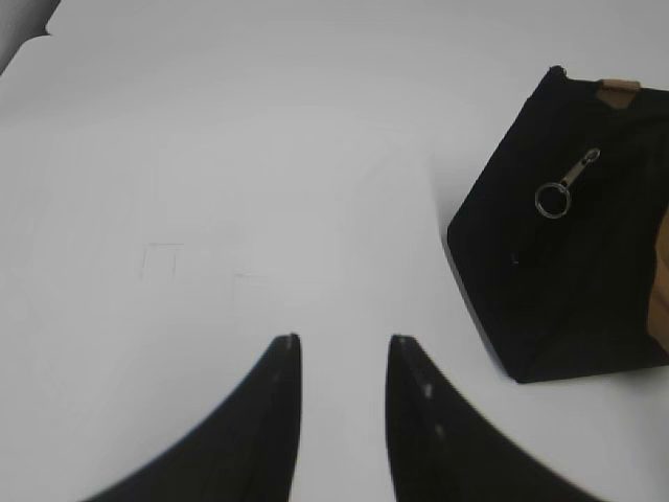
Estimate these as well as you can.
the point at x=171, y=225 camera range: 39 cm
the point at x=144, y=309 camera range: 34 cm
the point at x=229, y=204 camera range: 41 cm
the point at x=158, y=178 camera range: 42 cm
